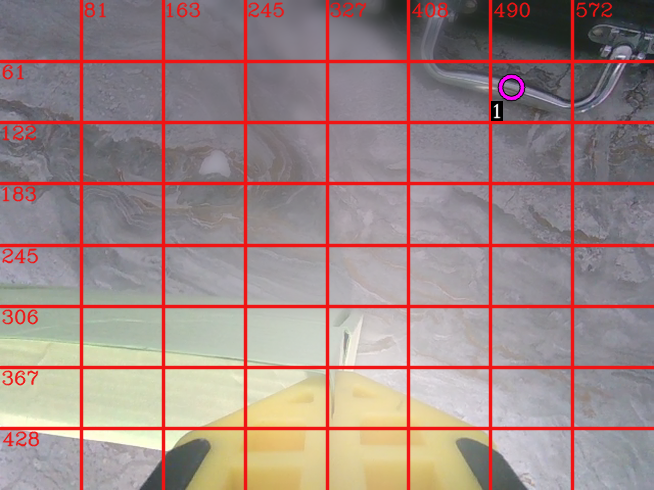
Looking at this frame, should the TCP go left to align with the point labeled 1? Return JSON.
{"answer": false}
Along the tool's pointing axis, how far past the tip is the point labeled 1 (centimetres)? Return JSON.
{"answer_cm": 16.9}
